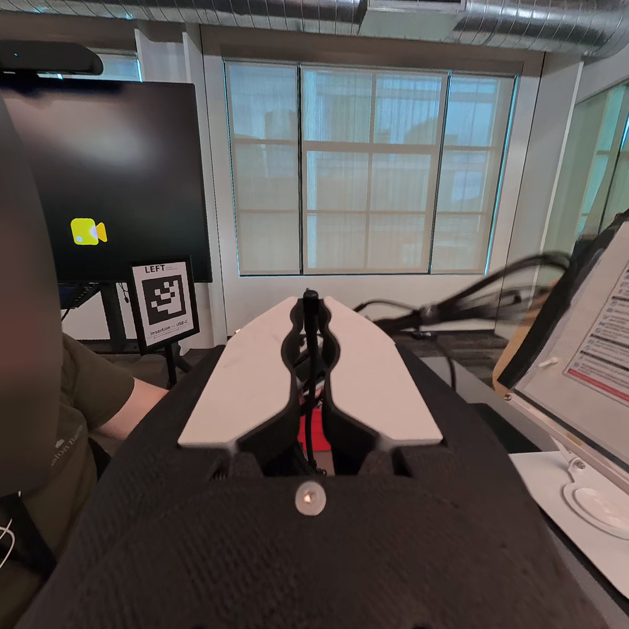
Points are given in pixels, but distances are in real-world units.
how far is it pixel <462, 248> to pixel <584, 533>
No need to be exact.
Answer: 11 feet
how far is it pixel <247, 415> to pixel <413, 228>
No need to be exact.
Answer: 11 feet
how far is it pixel <517, 223> to pixel <429, 196>
No need to be exact.
Answer: 3 feet
